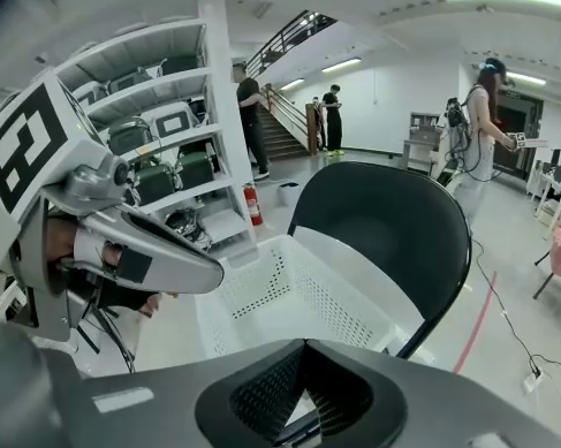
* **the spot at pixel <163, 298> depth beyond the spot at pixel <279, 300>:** 26 inches
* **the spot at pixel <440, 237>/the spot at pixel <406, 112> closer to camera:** the spot at pixel <440, 237>
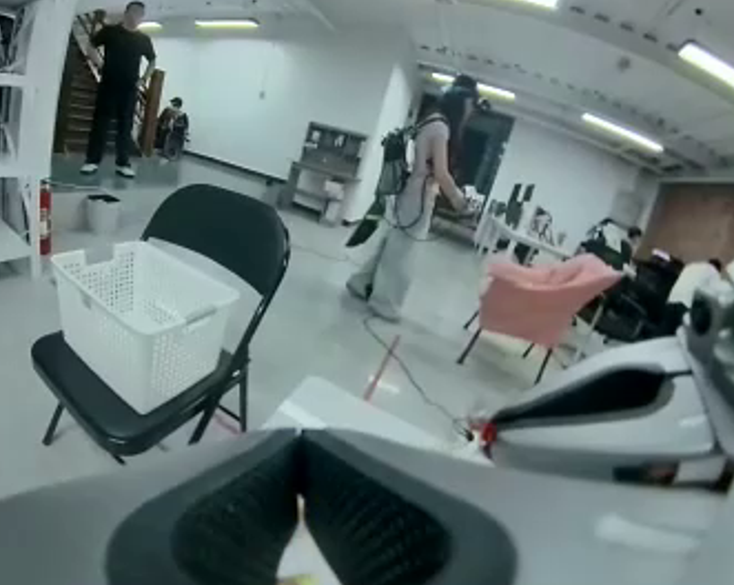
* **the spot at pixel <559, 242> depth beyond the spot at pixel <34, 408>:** 103 inches
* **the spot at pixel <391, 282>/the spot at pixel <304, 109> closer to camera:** the spot at pixel <391, 282>
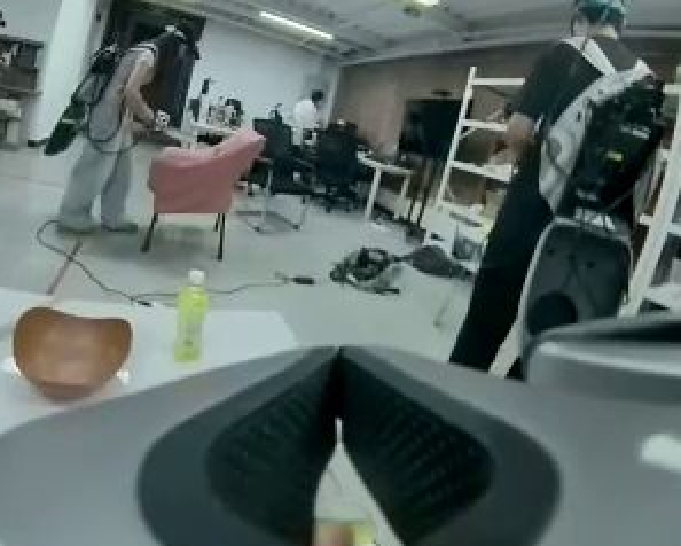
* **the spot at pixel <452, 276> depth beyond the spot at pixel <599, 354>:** 118 inches
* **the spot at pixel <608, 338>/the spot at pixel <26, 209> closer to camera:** the spot at pixel <608, 338>
